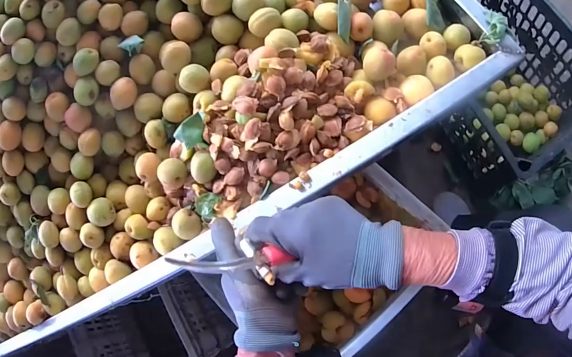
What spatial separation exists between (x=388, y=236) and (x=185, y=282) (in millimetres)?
545

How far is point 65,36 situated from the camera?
15.22 inches

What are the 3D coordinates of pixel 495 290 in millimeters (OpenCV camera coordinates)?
(172, 101, 239)

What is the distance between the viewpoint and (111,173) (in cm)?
49.1

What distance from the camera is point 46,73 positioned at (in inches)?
16.63

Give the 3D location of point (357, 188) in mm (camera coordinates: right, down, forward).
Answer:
(133, 20, 628)

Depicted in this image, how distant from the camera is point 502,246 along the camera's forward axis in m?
0.24

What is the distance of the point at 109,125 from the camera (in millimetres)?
463

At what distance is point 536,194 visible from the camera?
2.303ft

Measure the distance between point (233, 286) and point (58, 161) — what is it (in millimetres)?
362

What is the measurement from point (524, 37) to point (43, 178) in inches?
41.69

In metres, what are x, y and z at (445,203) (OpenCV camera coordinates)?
(0.358, 0.064, 0.717)

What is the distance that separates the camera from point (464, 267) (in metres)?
0.24

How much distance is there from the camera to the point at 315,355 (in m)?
0.32

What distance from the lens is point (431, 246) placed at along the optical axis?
10.21 inches

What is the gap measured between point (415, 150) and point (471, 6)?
47.7 centimetres
